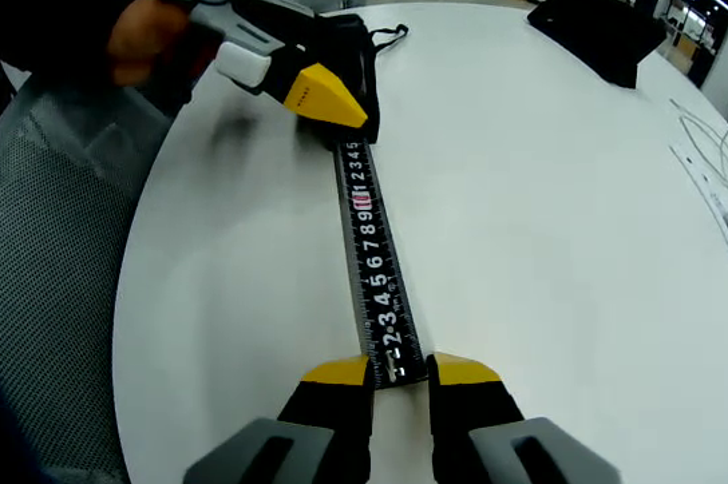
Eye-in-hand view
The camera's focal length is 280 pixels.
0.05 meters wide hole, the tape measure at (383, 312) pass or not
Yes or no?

yes

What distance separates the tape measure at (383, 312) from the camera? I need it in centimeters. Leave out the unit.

12.5

